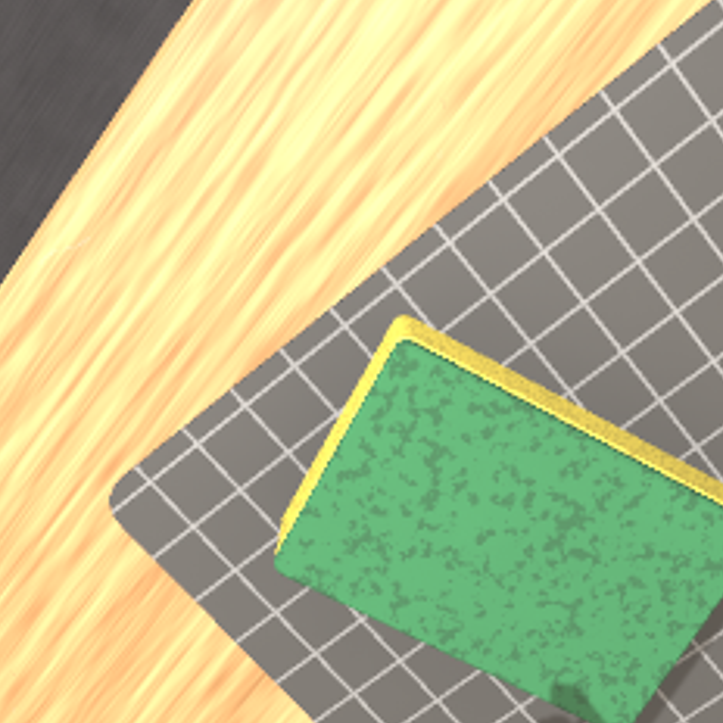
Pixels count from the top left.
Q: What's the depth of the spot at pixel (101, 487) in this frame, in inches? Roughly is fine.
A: 14 in
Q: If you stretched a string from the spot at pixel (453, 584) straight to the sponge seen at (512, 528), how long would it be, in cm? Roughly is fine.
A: 2 cm
